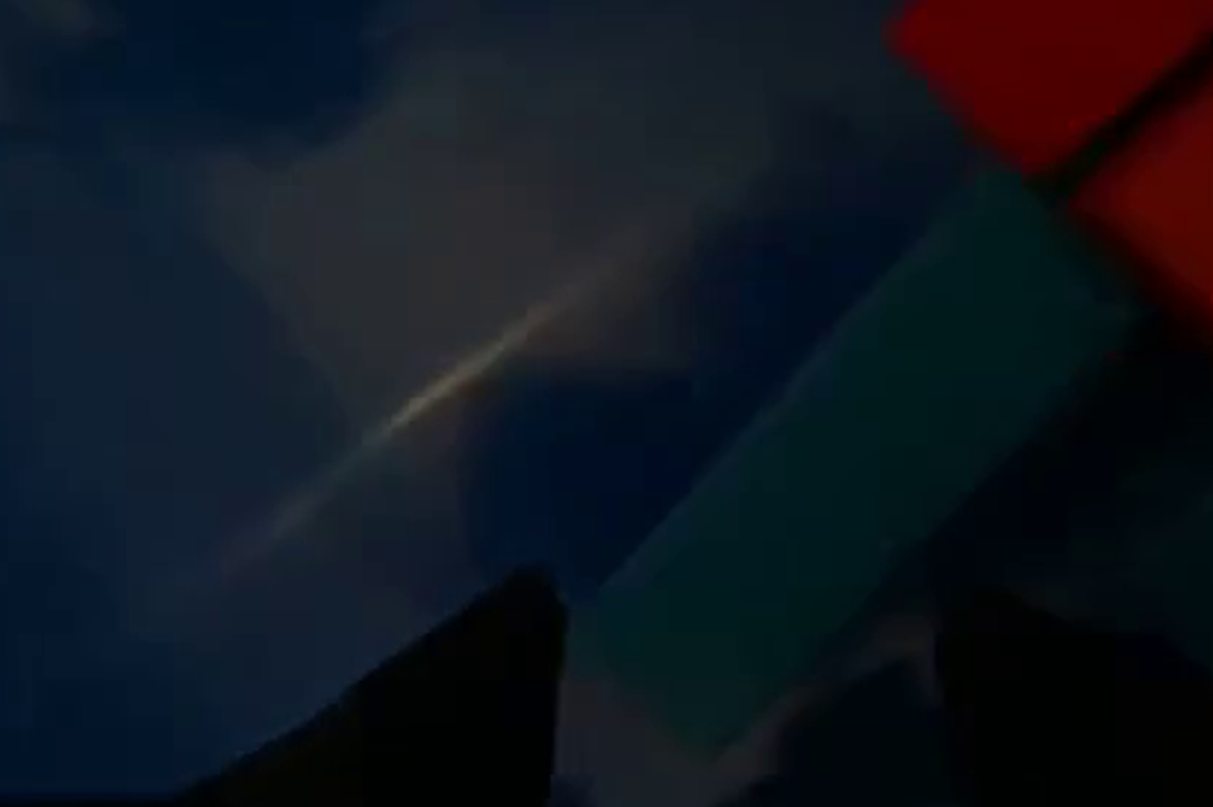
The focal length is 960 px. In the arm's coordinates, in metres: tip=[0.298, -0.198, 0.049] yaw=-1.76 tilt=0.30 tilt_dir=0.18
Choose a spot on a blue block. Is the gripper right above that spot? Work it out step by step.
Blue block: at (837, 487)
Going straight down, the gripper lands at: (746, 595)
Gap right in the picture: about 0.011 m
Gap up in the picture: about 0.014 m
Picture right, in the arm's axes = (cos(yaw), sin(yaw)) = (cos(-1.76), sin(-1.76)) = (-0.188, -0.982)
Picture up, in the arm's axes = (-sin(yaw), cos(yaw)) = (0.982, -0.188)
Move = gap right * picture right + gap up * picture up = 0.011 * (-0.188, -0.982) + 0.014 * (0.982, -0.188) = (0.012, -0.013) m
Goal = tip + move = (0.298, -0.198) + (0.012, -0.013) = (0.310, -0.211) m
Length of the move = sqrt(0.012^2 + (-0.013)^2) = 0.018 m
Lined up (within 0.02 m)? 0.018 < 0.02, so yes
